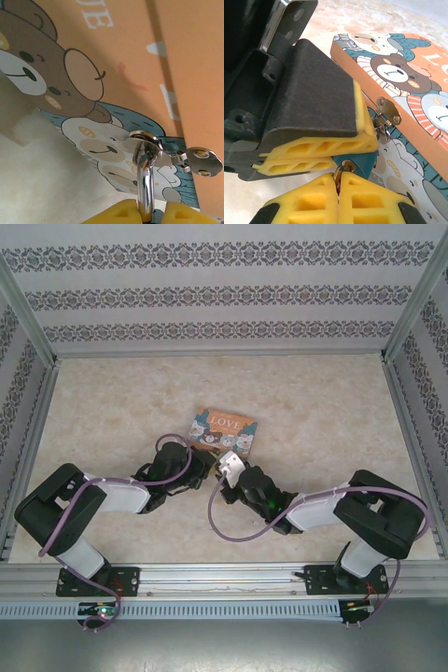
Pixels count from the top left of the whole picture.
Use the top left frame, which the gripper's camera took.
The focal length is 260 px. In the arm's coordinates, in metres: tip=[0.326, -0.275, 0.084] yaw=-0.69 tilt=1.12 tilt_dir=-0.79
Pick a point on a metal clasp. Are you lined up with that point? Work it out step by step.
Metal clasp: at (202, 162)
Spot straight below the gripper: (18, 161)
Offset right in the image: about 0.007 m
Offset up in the image: about 0.026 m
Image right, in the arm's axes = (cos(yaw), sin(yaw)) = (cos(-0.69), sin(-0.69)) = (0.771, -0.637)
Image up, in the arm's axes = (-sin(yaw), cos(yaw)) = (0.637, 0.771)
Move = offset right * image right + offset up * image up = 0.007 * (0.771, -0.637) + 0.026 * (0.637, 0.771) = (0.022, 0.016) m
New position = tip + move = (0.326, -0.275) + (0.022, 0.016) = (0.348, -0.259) m
Length of the move = sqrt(0.022^2 + 0.016^2) = 0.027 m
Lined up (within 0.02 m)? 0.027 >= 0.02, so no
